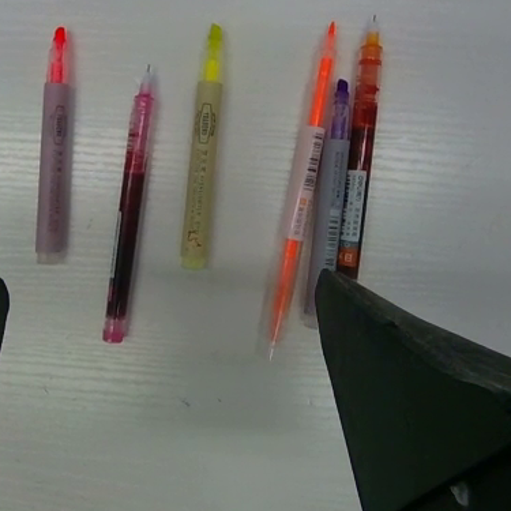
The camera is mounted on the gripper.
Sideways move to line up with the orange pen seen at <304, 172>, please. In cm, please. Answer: Right: 6.0 centimetres.
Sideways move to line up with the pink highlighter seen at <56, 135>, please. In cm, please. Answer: Left: 4.8 centimetres.
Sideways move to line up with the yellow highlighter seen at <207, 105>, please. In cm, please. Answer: Right: 1.8 centimetres.
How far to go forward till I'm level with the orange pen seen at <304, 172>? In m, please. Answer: Approximately 0.082 metres.
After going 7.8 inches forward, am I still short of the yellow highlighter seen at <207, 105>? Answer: No.
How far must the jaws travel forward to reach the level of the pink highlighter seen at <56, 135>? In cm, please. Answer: Approximately 9.9 centimetres.
